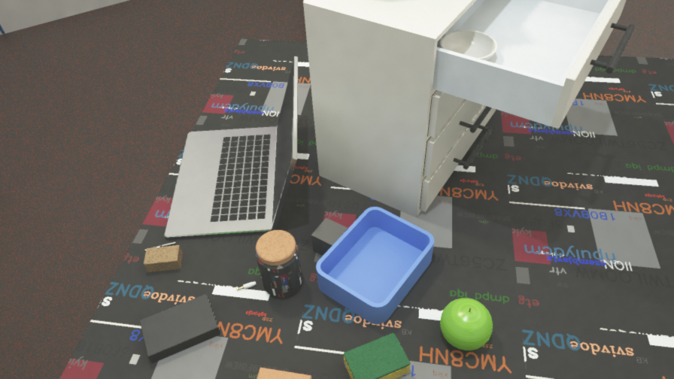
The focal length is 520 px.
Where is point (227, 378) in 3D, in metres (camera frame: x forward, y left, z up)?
(0.841, 0.176, -0.304)

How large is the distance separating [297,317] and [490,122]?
67.8 cm

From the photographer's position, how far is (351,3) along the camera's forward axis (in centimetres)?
85.5

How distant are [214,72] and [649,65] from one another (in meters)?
2.08

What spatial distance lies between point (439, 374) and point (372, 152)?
0.42m

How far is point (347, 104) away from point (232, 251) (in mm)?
362

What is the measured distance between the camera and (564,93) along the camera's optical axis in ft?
2.38

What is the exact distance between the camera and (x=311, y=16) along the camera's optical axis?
2.864ft

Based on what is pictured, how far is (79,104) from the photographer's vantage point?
2.66 metres

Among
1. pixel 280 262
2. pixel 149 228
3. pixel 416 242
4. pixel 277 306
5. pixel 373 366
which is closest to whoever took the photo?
pixel 373 366

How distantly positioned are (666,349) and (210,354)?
2.444ft

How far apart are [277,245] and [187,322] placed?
202 mm

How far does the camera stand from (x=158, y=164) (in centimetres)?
231.9

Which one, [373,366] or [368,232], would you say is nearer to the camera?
[373,366]

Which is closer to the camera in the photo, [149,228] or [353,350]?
[353,350]

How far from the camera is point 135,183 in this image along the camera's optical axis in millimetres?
2242

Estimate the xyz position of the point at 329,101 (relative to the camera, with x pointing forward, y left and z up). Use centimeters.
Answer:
(98.2, 1.5, 16.6)

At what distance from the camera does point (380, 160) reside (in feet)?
3.31

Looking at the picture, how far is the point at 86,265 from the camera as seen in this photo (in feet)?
6.40

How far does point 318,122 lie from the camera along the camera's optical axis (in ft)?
3.41

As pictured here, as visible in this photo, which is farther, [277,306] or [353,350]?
[277,306]

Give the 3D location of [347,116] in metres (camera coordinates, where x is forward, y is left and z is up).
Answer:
(0.980, -0.020, 0.136)

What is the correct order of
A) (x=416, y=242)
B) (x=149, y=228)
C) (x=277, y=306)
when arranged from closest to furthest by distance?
(x=277, y=306) < (x=416, y=242) < (x=149, y=228)
